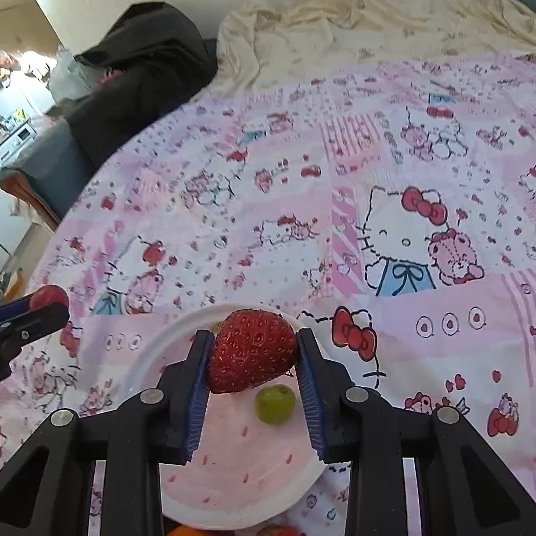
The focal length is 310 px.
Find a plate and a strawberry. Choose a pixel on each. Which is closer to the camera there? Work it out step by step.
Plate: at (251, 469), depth ≈ 20.0 cm
Strawberry: at (254, 350), depth ≈ 10.4 cm
Compare the depths: 10.4 < 20.0
Answer: strawberry
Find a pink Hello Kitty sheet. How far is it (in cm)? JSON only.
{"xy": [470, 215], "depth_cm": 24.4}
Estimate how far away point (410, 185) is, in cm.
30.0
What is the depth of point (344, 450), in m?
0.06
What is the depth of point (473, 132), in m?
0.31
